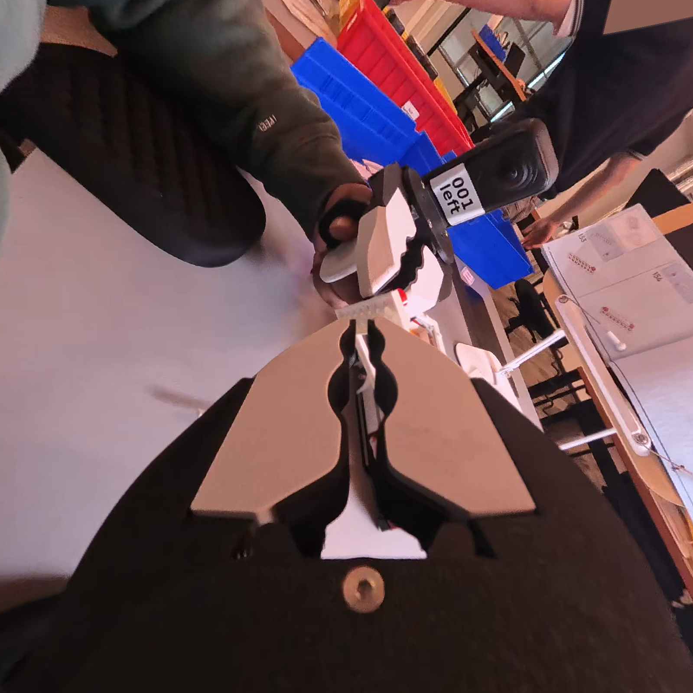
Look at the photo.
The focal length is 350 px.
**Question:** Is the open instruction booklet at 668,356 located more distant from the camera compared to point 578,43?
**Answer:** No.

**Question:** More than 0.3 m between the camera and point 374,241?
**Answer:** No.

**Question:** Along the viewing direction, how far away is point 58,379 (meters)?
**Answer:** Point 58,379 appears at a camera distance of 0.179 m.

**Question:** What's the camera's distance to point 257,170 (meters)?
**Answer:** Seen from the camera, point 257,170 lies at a depth of 0.321 m.

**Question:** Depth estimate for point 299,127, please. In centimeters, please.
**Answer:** The z-distance from the camera to point 299,127 is 29.8 cm.

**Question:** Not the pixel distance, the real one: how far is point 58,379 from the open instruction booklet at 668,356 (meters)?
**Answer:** The Euclidean distance from point 58,379 to the open instruction booklet at 668,356 measures 0.537 m.

